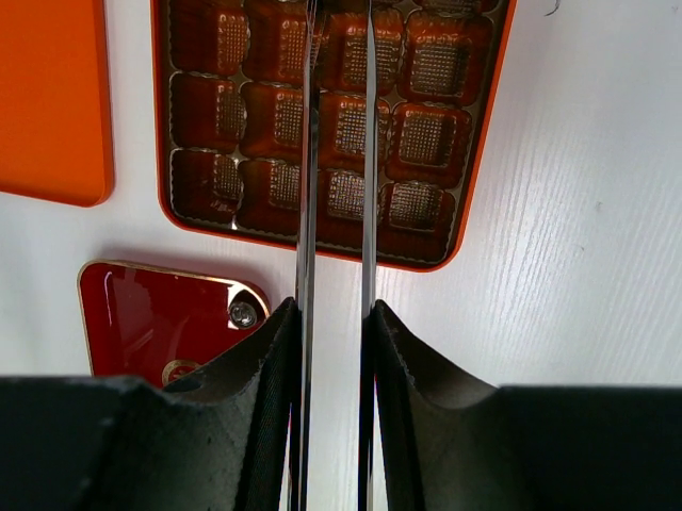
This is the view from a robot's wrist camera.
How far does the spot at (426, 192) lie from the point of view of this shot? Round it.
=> Maybe 27 centimeters.
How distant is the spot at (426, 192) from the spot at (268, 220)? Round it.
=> roughly 10 centimeters
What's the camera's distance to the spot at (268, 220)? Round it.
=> Close to 26 centimeters.
